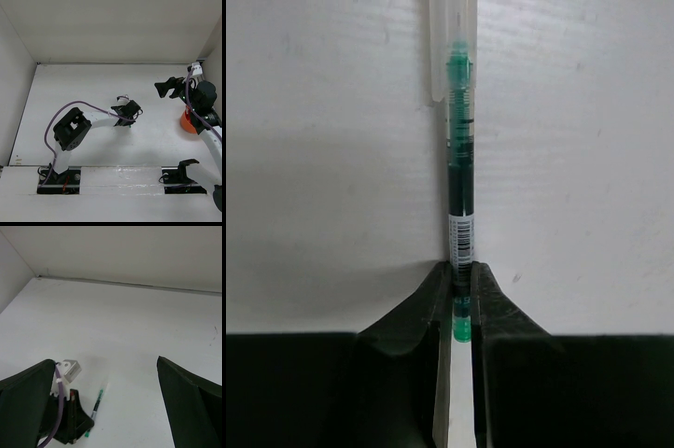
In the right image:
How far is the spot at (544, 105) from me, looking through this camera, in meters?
0.139 meters
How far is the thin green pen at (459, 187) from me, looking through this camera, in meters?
0.131 meters
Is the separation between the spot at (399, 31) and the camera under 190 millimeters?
yep
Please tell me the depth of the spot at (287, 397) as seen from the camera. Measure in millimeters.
32 millimeters
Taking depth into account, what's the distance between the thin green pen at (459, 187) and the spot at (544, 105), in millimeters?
47 millimeters
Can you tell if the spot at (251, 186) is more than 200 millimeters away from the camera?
nope
